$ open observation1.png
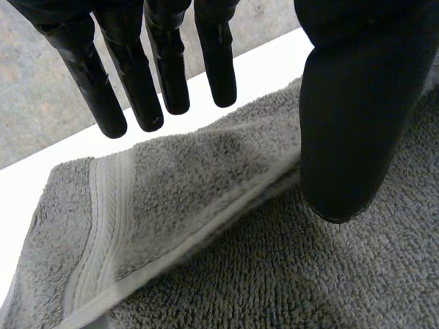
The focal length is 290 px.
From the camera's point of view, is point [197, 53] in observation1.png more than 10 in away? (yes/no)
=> yes
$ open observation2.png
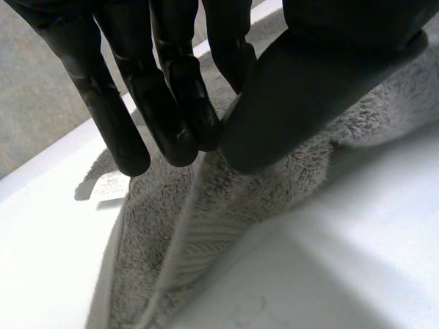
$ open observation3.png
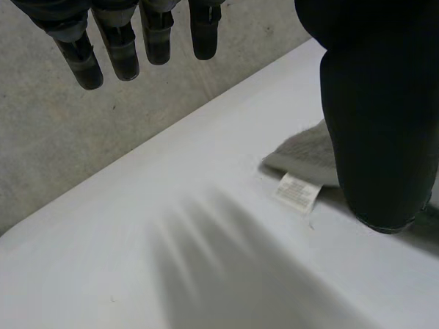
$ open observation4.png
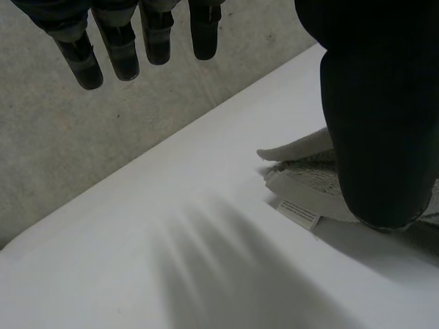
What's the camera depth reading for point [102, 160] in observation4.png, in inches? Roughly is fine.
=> approximately 25 in
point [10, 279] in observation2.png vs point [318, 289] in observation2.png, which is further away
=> point [10, 279] in observation2.png
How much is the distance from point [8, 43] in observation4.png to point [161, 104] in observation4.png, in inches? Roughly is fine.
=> approximately 12 in
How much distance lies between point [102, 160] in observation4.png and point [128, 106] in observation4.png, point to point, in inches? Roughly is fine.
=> approximately 5 in
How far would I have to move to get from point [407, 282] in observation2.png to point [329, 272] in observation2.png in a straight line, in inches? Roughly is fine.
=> approximately 1 in
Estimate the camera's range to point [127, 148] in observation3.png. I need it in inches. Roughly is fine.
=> approximately 26 in
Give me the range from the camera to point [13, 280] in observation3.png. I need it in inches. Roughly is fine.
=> approximately 15 in
